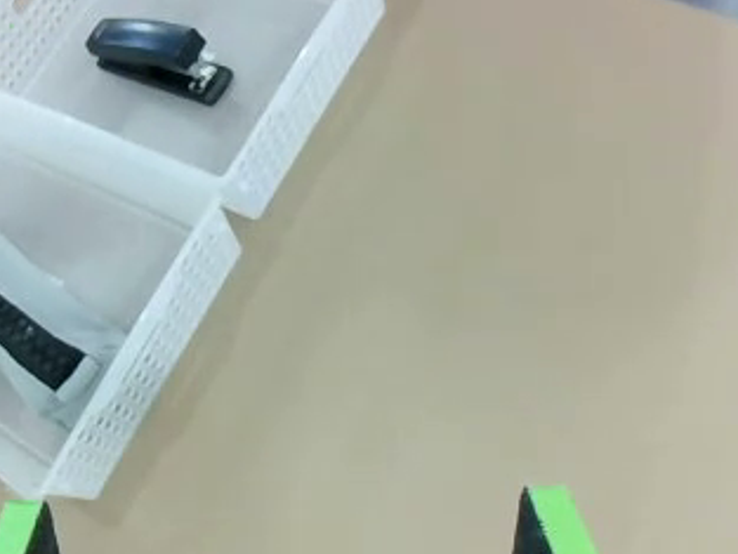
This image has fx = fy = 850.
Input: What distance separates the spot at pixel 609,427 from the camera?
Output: 0.474 m
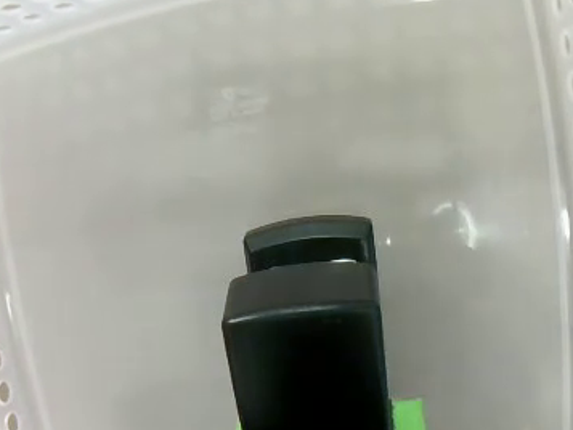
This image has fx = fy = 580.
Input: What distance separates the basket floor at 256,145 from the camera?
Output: 0.173 m
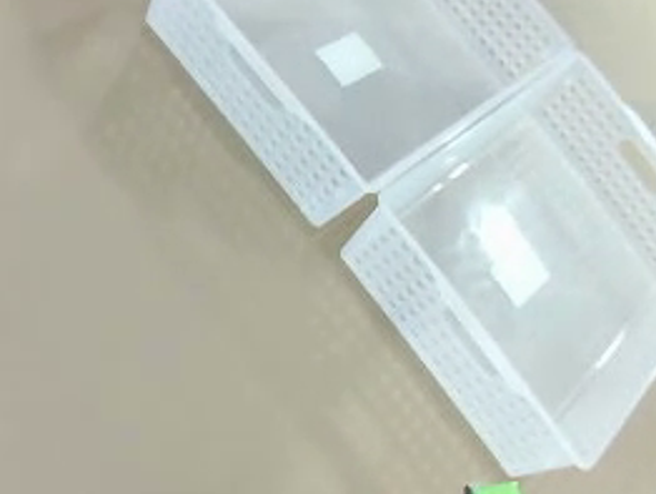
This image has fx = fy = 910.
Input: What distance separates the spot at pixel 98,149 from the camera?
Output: 0.558 m
